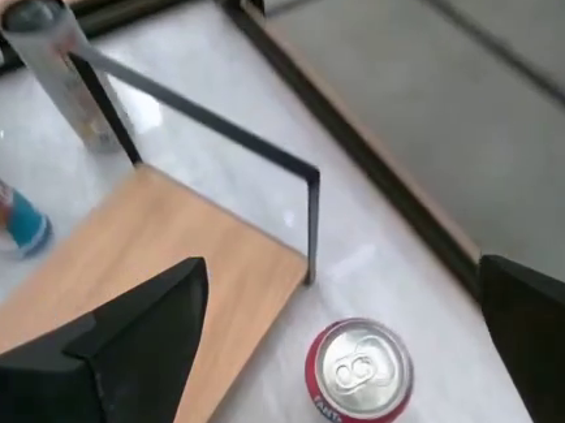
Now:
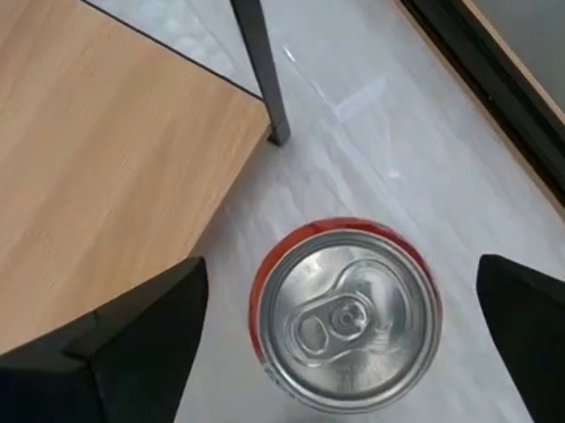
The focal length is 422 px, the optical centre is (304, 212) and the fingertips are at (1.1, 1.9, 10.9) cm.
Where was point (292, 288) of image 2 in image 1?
[330, 354]
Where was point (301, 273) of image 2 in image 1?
[334, 347]
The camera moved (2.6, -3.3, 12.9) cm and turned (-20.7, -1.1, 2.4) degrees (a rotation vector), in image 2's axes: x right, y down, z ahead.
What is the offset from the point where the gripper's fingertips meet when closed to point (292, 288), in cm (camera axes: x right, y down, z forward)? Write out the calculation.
Same point in image 1: (330, 354)
Lens distortion: small
Corrected for the turn = (330, 354) rotated by (20.7, 1.1, -2.4) degrees = (339, 195)
Disparity in y = 195 - 288 = -93 px
Pixels from centre = 195 - 212 = -17 px
Depth = (focal length × move down - pixels from centre × move ahead) / disparity = (422 × (-3.3) - (-17) × 12.9) / (-93) = (-1392.6 - (-219.3)) / (-93) = -1173.3 / (-93) = 12.6 cm
Right of the camera = (x - centre x) × depth / focal length = (292 - 304) × 12.6 / 422 = -0.4 cm
Down from the camera = (y - centre y) × depth / focal length = (288 - 212) × 12.6 / 422 = 2.3 cm
Offset = (right, down, depth) - fingertips = (-0.4, 2.3, 12.6) - (1.1, 1.9, 10.9) = (-1.5, 0.4, 1.7) cm
Would closing now pinch that exact spot? maybe
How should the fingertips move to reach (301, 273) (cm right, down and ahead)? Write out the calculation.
Same point in image 1: (334, 347)
Lens distortion: small
Corrected for the turn = (334, 347) rotated by (20.7, 1.1, -2.4) degrees = (343, 189)
Disparity in y = 189 - 273 = -84 px
Pixels from centre = 189 - 212 = -23 px
Depth = (focal length × move down - pixels from centre × move ahead) / disparity = (422 × (-3.3) - (-23) × 12.9) / (-84) = (-1392.6 - (-296.7)) / (-84) = -1095.9 / (-84) = 13.0 cm
Right of the camera = (x - centre x) × depth / focal length = (301 - 304) × 13.0 / 422 = -0.1 cm
Down from the camera = (y - centre y) × depth / focal length = (273 - 212) × 13.0 / 422 = 1.9 cm
Offset = (right, down, depth) - fingertips = (-0.1, 1.9, 13.0) - (1.1, 1.9, 10.9) = (-1.2, 0.0, 2.1) cm
Would closing now pinch that exact spot? no
